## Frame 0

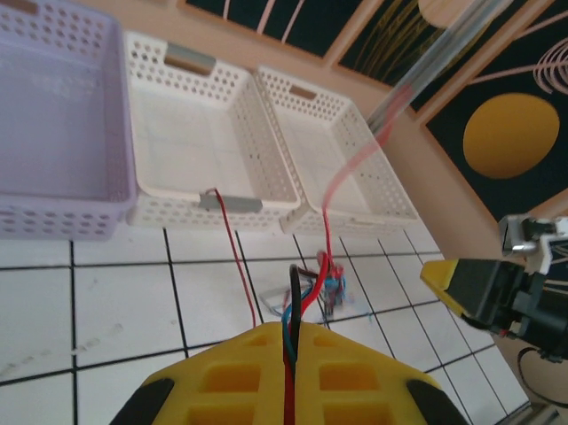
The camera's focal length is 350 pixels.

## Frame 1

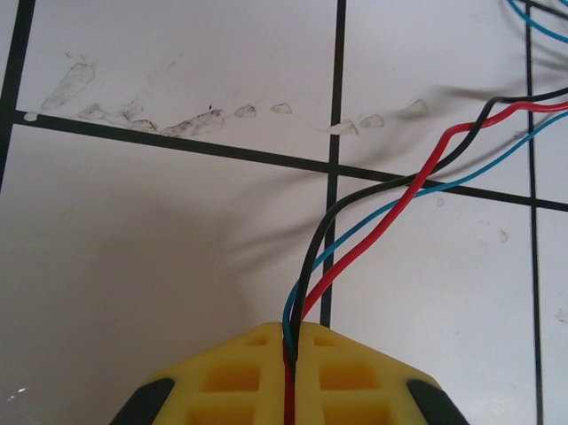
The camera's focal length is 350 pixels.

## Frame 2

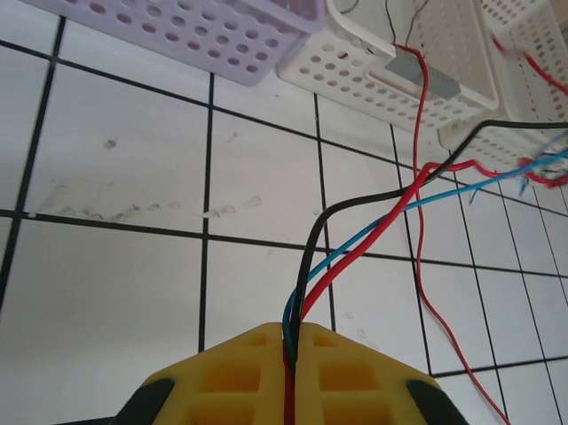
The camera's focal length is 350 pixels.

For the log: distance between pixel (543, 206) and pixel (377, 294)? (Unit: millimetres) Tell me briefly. roughly 391 mm
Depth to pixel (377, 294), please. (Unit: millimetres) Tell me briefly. Estimated at 289 mm.
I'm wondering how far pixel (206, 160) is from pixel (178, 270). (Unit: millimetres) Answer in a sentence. My estimate is 79 mm.
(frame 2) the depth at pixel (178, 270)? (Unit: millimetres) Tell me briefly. Depth: 212 mm.
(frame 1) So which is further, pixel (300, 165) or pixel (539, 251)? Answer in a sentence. Pixel (539, 251) is further.
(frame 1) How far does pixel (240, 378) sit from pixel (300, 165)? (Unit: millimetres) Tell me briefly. Estimated: 73 mm.
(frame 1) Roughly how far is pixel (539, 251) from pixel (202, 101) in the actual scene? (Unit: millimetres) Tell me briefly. Roughly 155 mm.
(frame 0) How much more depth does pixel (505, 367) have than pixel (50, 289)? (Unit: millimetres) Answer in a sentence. Pixel (505, 367) is farther by 309 mm.
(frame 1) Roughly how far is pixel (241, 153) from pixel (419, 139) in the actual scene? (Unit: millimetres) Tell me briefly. Roughly 73 mm in a straight line.
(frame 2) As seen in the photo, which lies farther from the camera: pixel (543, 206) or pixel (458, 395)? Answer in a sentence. Pixel (543, 206), it's more distant.
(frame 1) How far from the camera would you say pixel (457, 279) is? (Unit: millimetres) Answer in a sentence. It's about 138 mm away.
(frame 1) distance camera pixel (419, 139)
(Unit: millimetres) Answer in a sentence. The camera is 139 mm from pixel (419, 139).
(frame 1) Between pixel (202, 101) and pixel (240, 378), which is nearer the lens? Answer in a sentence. Pixel (240, 378) is closer.
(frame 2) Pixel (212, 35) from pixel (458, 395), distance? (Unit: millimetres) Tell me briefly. Somewhere around 348 mm.
